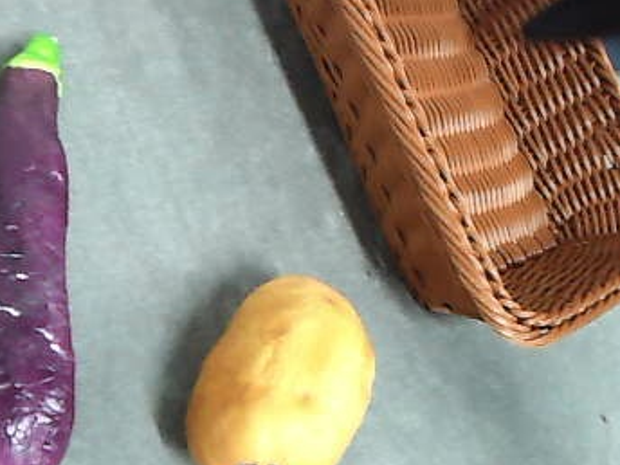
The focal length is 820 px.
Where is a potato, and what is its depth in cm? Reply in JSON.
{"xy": [283, 390], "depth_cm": 26.9}
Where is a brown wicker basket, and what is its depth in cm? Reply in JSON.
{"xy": [523, 197], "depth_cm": 46.1}
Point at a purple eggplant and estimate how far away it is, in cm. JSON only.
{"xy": [6, 341], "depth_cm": 23.0}
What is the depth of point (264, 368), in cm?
27.0
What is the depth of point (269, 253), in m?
0.352
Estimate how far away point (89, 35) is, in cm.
33.0
